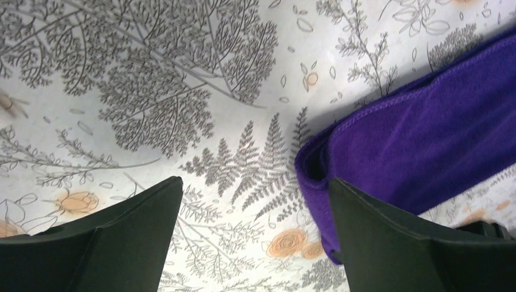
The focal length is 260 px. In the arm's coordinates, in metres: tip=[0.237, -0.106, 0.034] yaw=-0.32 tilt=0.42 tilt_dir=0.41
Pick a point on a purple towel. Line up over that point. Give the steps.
Purple towel: at (423, 143)
Going straight down, the gripper lands at: (239, 152)
Error right in the image ≈ 0.153 m
Error up in the image ≈ -0.018 m (measured in the arm's xy plane; from this camera angle, the point appears above the landing spot)
Image right, in the arm's axes = (cos(yaw), sin(yaw)) = (cos(-0.32), sin(-0.32)) = (0.949, -0.315)
Image up, in the arm's axes = (-sin(yaw), cos(yaw)) = (0.315, 0.949)
Move = error right × image right + error up × image up = 0.153 × (0.949, -0.315) + (-0.018) × (0.315, 0.949) = (0.140, -0.065) m
Target = tip + move = (0.237, -0.106) + (0.140, -0.065) = (0.377, -0.171) m
Length of the move = √(0.140² + (-0.065)²) = 0.154 m
Lined up to begin with (within 0.02 m)? 0.154 ≥ 0.02, so no
